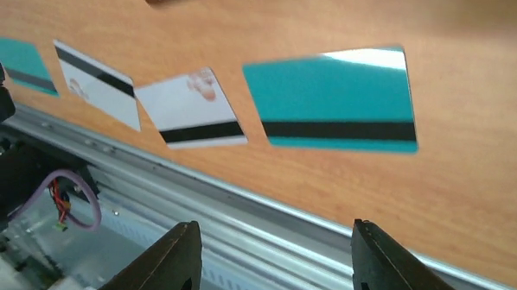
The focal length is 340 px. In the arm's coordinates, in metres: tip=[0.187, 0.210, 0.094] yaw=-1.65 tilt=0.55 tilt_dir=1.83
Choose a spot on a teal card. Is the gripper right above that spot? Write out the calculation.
Teal card: pixel (341, 99)
Going straight down, the gripper lands at: (370, 97)
Gap right in the image ≈ -0.014 m
Gap up in the image ≈ -0.005 m
Image right, in the arm's axes = (cos(yaw), sin(yaw)) = (cos(-1.65), sin(-1.65)) = (-0.079, -0.997)
Image up, in the arm's axes = (-sin(yaw), cos(yaw)) = (0.997, -0.079)
Move = gap right × image right + gap up × image up = -0.014 × (-0.079, -0.997) + (-0.005) × (0.997, -0.079) = (-0.004, 0.014) m
Target = tip + move = (0.187, 0.210) + (-0.004, 0.014) = (0.183, 0.224) m
Length of the move = √((-0.004)² + 0.014²) = 0.015 m
Lined up (within 0.02 m)? 0.015 < 0.02, so yes
